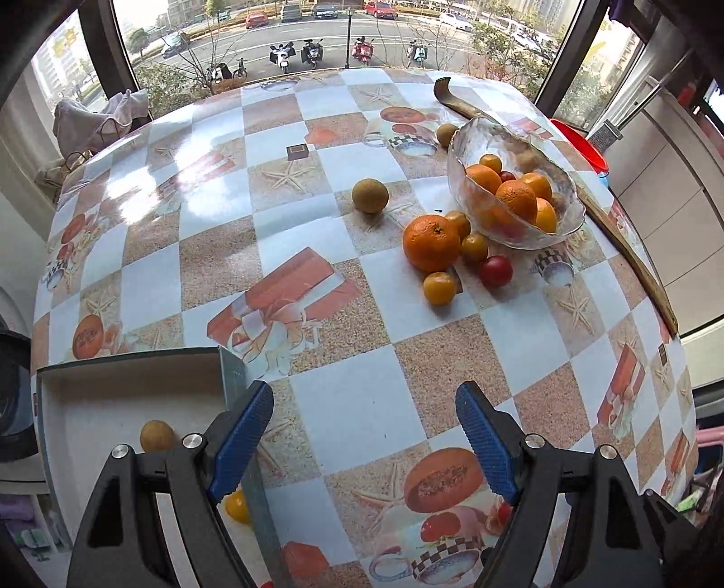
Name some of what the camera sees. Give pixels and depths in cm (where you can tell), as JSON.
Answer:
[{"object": "curved wooden strip", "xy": [628, 253]}, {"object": "brown round fruit", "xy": [370, 196], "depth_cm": 18.9}, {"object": "washing machine", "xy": [13, 388]}, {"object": "brown longan", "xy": [155, 435], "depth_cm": 11.7}, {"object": "red tomato", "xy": [495, 269], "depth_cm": 17.8}]

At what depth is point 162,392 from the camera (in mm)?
144

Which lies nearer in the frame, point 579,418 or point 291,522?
point 291,522

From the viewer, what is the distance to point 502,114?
291mm

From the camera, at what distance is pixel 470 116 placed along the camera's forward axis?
0.268 metres

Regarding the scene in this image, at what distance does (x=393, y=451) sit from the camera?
14.9cm

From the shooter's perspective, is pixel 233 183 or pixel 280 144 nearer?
pixel 233 183

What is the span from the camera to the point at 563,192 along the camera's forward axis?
195mm

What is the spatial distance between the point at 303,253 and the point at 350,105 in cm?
21.4

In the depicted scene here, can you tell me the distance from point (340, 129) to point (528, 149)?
19.1 centimetres

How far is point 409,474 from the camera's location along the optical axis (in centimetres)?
14.4

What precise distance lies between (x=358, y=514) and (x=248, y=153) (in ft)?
1.016

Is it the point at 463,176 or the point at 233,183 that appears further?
the point at 233,183

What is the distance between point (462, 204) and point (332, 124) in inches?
6.65

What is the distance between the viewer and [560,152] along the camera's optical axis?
0.900ft

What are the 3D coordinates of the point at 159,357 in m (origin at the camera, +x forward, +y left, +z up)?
(0.128, 0.119, -0.028)

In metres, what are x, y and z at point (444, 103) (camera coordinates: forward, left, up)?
(0.278, -0.102, 0.266)

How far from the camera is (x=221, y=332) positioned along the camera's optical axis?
166mm
